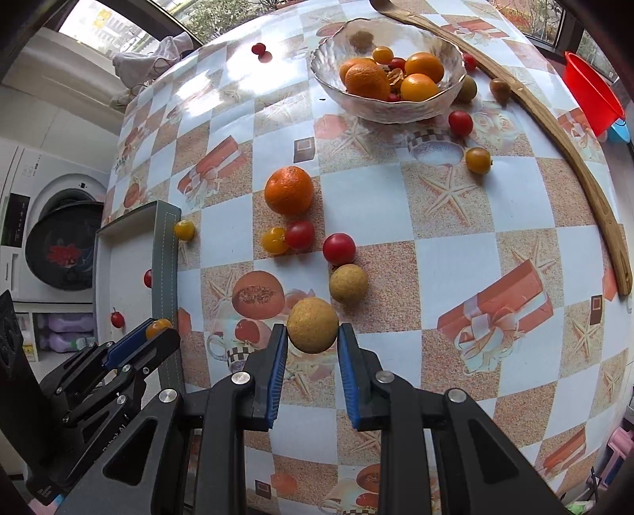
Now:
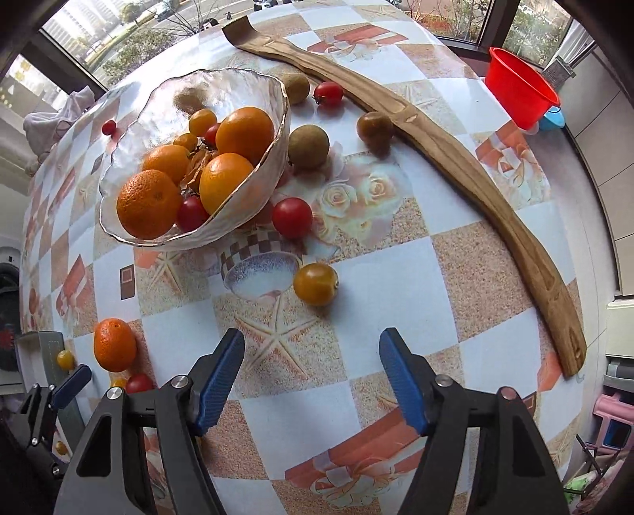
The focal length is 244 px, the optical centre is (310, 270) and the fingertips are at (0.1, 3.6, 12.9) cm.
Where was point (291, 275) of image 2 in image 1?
[459, 156]
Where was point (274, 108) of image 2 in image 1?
[446, 59]
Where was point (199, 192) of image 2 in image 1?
[400, 91]
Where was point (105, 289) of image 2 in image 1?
[269, 158]
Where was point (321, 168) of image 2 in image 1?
[470, 103]
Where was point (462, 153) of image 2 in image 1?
[550, 117]
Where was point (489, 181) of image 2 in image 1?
[566, 136]
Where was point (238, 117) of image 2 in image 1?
[422, 56]
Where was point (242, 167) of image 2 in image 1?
[433, 85]
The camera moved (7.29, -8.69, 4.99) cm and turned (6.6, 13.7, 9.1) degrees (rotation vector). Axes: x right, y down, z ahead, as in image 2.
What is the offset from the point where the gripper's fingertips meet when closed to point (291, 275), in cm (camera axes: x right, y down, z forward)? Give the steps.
In image 1: (459, 156)
Lens distortion: too large to triangulate
Depth: about 13.2 cm
Right of the camera = (x - centre x) * depth / focal length = (291 - 310) * 13.2 / 244 = -1.0 cm
Down from the camera = (y - centre y) * depth / focal length = (275 - 270) * 13.2 / 244 = 0.3 cm
From the fingertips = (right, down, depth) - fingertips = (-1.0, 0.3, 13.2) - (0.1, 3.6, 12.9) = (-1.1, -3.3, 0.3) cm
Between the fingers? no
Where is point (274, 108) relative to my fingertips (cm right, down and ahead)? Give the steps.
In image 1: (446, 59)
Lens distortion: too large to triangulate
Depth: about 11.7 cm
Right of the camera: about -2.1 cm
Down from the camera: about -9.4 cm
From the fingertips = (right, down, depth) - fingertips = (-2.1, -9.4, 11.7) - (0.1, 3.6, 12.9) = (-2.2, -13.0, -1.2) cm
Between the fingers? no
